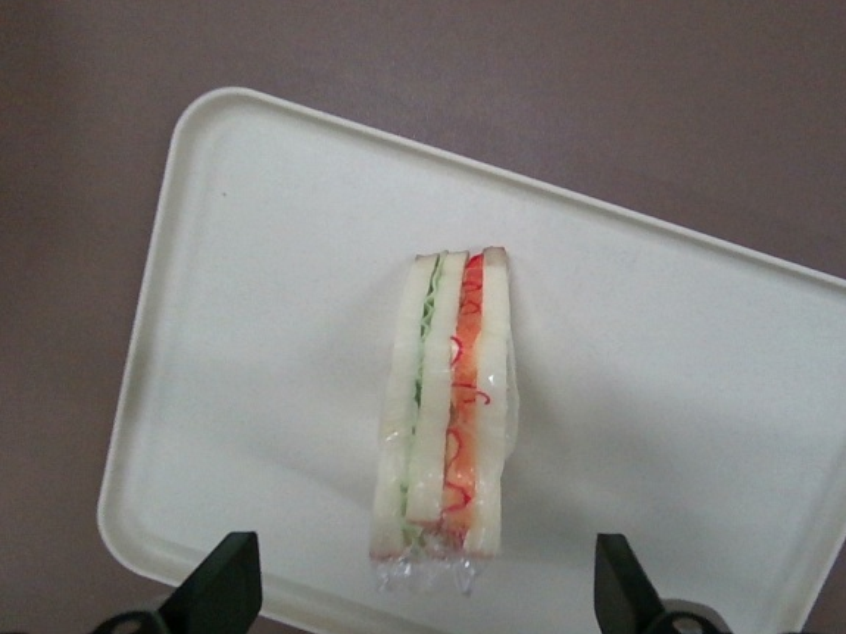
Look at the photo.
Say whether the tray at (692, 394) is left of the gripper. No
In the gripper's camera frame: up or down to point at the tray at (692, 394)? Up
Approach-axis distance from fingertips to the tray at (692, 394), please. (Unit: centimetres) 12 cm
